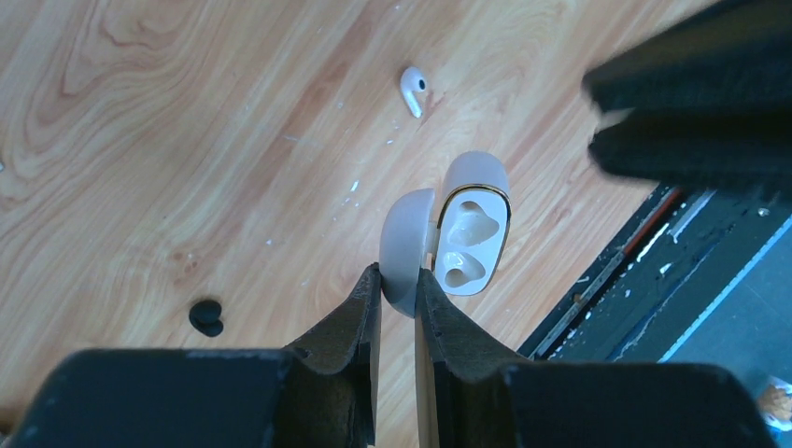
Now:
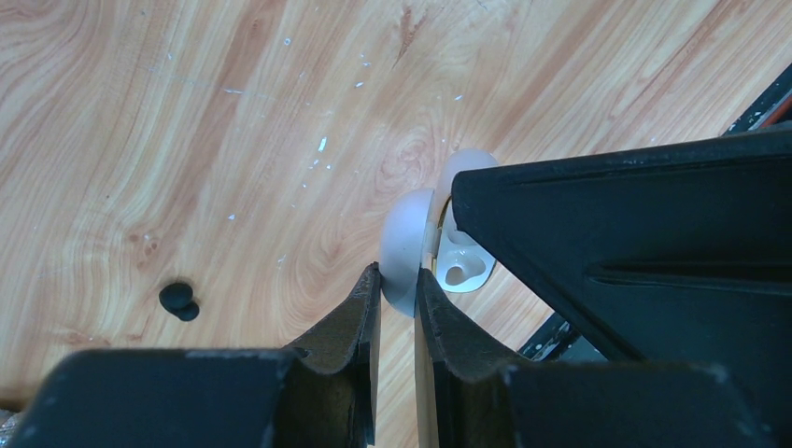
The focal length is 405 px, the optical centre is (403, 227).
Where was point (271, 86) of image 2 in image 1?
[322, 137]
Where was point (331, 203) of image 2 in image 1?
[354, 235]
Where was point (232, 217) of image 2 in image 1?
[269, 242]
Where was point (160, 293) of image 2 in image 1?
[190, 309]
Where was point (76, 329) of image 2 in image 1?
[97, 342]
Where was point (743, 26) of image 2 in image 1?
hidden
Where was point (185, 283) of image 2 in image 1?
[215, 300]
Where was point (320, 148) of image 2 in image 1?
[353, 189]
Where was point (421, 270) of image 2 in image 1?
on the gripper
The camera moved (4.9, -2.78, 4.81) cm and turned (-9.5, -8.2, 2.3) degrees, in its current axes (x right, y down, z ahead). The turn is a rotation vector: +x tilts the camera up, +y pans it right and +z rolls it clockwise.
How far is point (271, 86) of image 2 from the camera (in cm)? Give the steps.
In image 1: (322, 137)
Lens distortion: small
Without the rotation = (322, 137) rotated by (9.5, 8.2, -2.3) degrees = (373, 68)
Disparity in x = 373 - 271 = 102 px
Pixels from centre = 373 - 403 = -30 px
Depth = (focal length * move right - pixels from centre * move ahead) / disparity = (405 * 4.9 - (-30) * 4.81) / 102 = (1984.5 - (-144.3)) / 102 = 2128.8 / 102 = 20.9 cm
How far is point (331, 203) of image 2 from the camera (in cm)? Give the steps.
In image 1: (354, 235)
Lens distortion: small
Without the rotation = (354, 235) rotated by (9.5, 8.2, -2.3) degrees = (411, 168)
Disparity in x = 411 - 331 = 80 px
Pixels from centre = 411 - 403 = 8 px
Depth = (focal length * move right - pixels from centre * move ahead) / disparity = (405 * 4.9 - 8 * 4.81) / 80 = (1984.5 - 38.48) / 80 = 1946.02 / 80 = 24.3 cm
